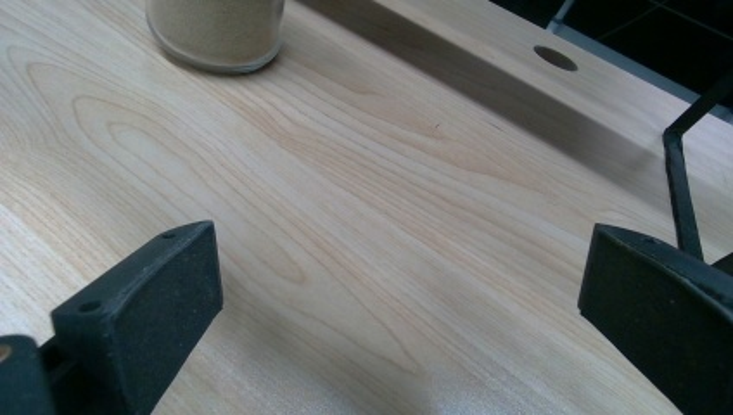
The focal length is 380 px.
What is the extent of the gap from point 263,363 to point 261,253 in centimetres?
2.4

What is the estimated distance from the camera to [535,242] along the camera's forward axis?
0.110 meters

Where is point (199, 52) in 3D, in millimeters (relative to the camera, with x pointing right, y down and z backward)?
(-52, -48, -116)

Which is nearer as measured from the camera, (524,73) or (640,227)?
(640,227)

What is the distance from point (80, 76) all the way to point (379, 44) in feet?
0.386

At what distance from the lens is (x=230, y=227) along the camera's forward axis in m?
0.084

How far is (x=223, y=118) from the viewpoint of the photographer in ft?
0.354

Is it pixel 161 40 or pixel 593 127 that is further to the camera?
pixel 593 127

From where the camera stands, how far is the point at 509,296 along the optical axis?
0.093 metres

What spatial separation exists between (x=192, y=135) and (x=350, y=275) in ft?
0.186

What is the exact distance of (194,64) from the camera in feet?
0.393

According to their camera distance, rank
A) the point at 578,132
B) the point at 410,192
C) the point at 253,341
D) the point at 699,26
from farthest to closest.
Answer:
the point at 699,26 > the point at 578,132 > the point at 410,192 > the point at 253,341

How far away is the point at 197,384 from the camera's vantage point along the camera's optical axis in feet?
0.202

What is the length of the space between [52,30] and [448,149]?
129 mm

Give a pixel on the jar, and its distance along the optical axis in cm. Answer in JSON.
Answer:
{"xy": [215, 31], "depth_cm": 11.2}

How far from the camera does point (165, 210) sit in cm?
8.2

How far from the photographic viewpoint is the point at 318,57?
148 mm

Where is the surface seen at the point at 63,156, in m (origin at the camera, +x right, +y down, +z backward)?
(-0.068, -0.011, -0.084)
